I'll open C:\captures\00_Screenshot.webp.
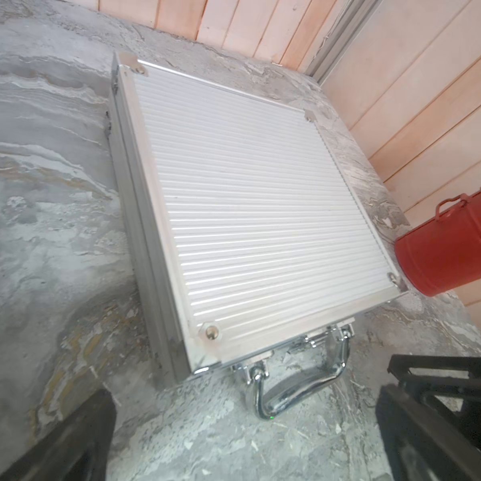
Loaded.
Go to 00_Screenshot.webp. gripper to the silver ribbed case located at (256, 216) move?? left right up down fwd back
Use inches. That's 0.2 in right, 0.9 in up and 4.2 in forward.
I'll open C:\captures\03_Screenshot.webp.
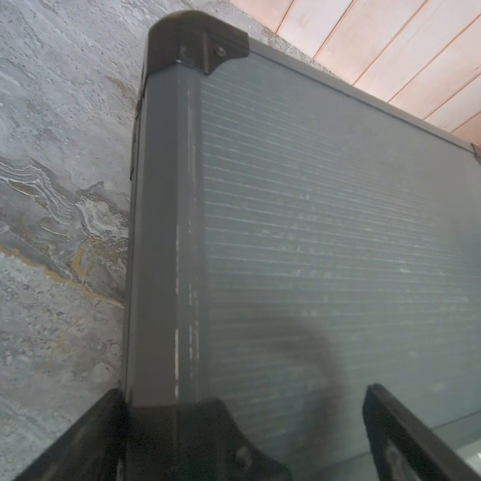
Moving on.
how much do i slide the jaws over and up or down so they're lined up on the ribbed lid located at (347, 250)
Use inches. Translate 1.8 in right and 1.2 in up.
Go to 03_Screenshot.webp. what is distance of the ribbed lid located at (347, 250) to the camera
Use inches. I'd estimate 4.9 in.
